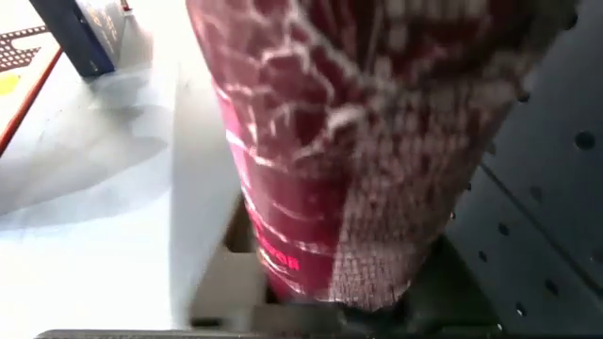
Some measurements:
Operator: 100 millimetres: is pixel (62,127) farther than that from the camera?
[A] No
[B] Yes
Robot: B
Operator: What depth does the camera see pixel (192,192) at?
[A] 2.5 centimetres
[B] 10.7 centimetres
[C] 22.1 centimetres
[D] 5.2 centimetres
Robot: C
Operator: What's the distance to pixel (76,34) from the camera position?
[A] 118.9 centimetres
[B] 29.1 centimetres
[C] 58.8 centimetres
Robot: B
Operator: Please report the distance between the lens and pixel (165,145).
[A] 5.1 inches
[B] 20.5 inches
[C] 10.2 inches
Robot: C
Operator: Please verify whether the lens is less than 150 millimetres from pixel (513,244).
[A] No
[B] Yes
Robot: B
